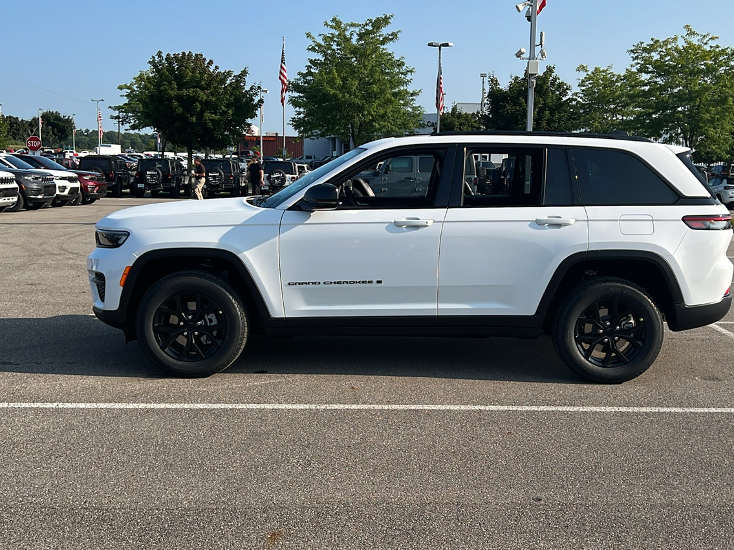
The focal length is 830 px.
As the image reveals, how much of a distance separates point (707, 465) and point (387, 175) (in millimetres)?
3064

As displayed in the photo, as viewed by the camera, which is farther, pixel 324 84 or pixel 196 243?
pixel 324 84

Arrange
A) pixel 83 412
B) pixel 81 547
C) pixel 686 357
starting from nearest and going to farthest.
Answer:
1. pixel 81 547
2. pixel 83 412
3. pixel 686 357

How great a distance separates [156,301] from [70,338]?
1915mm

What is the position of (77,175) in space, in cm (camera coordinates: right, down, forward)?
(-979, -338, 2846)

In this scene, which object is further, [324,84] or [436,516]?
[324,84]

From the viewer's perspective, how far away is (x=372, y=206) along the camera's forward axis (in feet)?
19.7

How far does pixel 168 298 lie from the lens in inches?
239

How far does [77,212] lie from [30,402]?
1991cm

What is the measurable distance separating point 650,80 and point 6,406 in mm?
36154

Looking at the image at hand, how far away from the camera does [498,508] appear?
393 cm

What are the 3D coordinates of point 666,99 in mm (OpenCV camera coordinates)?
(13240, -7750, 35930)

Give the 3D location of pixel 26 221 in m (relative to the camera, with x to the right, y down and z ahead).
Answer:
(-8.15, -1.29, 20.16)

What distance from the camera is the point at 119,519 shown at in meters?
3.83

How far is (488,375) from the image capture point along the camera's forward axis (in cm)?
635

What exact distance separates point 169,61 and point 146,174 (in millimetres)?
11050

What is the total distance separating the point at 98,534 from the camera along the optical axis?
145 inches

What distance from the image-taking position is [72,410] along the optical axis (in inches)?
214

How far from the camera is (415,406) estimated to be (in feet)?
18.2

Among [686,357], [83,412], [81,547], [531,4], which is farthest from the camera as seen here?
[531,4]

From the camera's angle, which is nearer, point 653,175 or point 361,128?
point 653,175

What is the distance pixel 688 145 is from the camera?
122 feet

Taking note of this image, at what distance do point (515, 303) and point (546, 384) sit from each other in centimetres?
66
